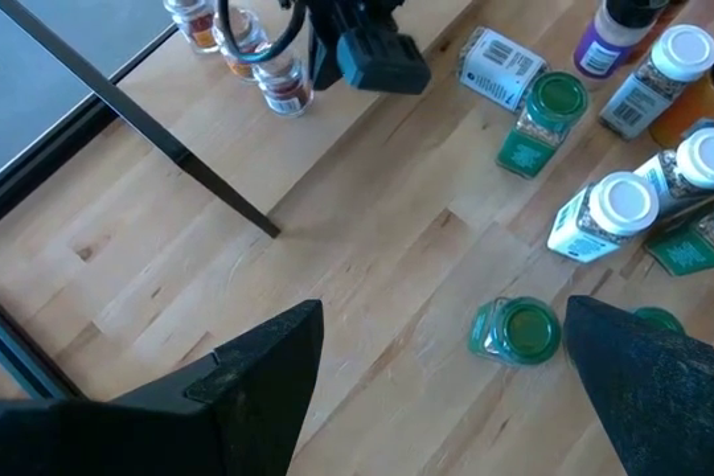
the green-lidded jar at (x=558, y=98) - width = 40 millimeters
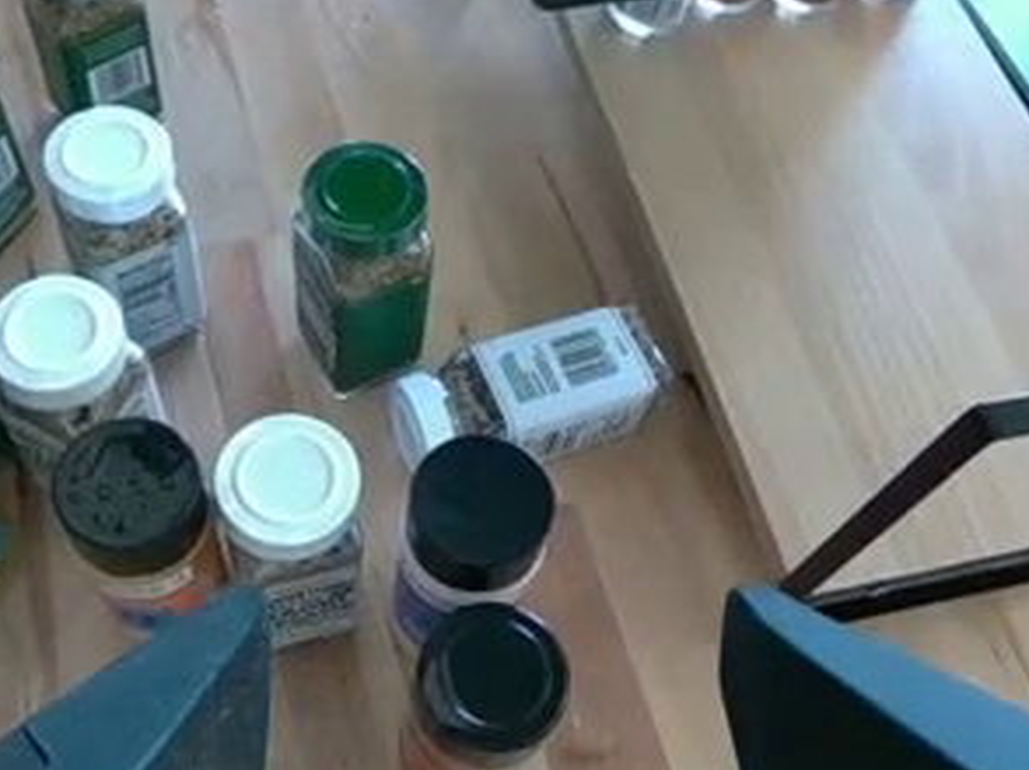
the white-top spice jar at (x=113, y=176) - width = 46 millimeters
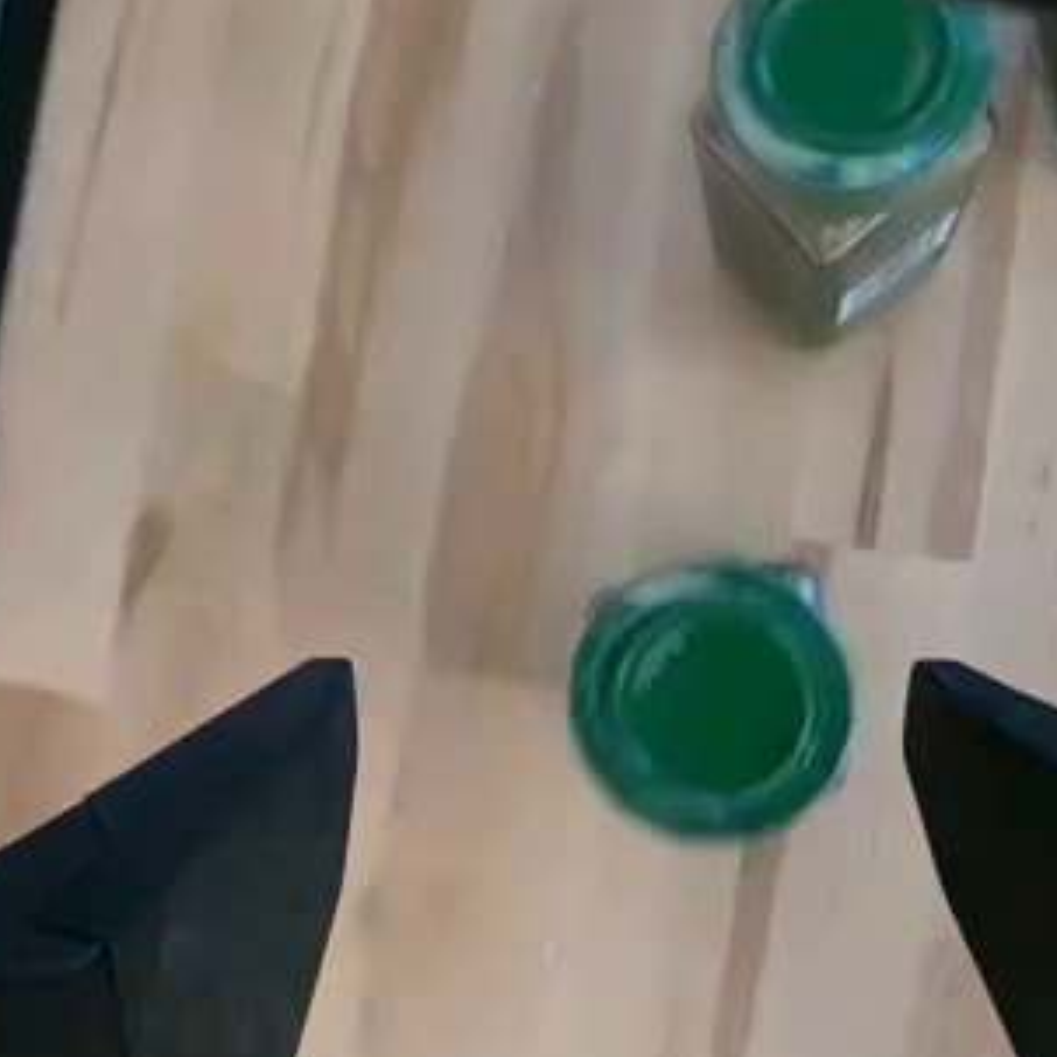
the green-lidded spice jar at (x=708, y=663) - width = 43 millimeters
